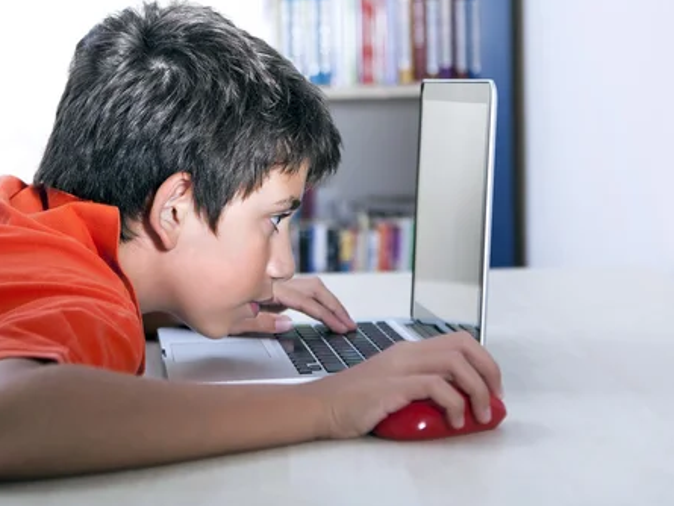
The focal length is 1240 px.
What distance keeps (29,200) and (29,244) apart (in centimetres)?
19

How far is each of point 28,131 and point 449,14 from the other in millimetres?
946

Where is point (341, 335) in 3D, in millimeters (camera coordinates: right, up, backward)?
(5, -83, -1249)

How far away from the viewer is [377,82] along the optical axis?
102 inches

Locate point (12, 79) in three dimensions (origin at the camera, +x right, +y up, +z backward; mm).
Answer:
(-702, 376, -2695)

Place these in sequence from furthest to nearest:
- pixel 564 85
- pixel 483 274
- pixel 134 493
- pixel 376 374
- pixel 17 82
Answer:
pixel 17 82 > pixel 564 85 > pixel 483 274 > pixel 376 374 > pixel 134 493

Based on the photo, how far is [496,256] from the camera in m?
2.59

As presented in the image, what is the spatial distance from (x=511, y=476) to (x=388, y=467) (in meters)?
0.08

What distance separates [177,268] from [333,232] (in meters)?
1.51

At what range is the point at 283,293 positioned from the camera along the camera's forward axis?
4.29 feet

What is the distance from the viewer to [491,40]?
253 cm

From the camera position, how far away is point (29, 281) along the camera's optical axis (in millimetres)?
889

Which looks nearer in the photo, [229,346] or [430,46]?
[229,346]

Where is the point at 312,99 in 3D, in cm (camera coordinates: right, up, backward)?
(-2, 15, -119)

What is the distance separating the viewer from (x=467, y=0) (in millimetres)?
2580

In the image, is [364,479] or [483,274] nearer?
[364,479]

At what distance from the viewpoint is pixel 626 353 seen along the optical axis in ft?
3.71

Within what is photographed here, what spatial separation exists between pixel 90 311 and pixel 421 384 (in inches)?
9.2

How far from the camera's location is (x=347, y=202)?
2.86 meters

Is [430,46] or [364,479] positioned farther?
[430,46]

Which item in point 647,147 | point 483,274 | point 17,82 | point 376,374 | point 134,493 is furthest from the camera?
point 17,82

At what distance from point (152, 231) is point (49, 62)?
5.49 ft

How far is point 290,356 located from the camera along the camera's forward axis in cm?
114
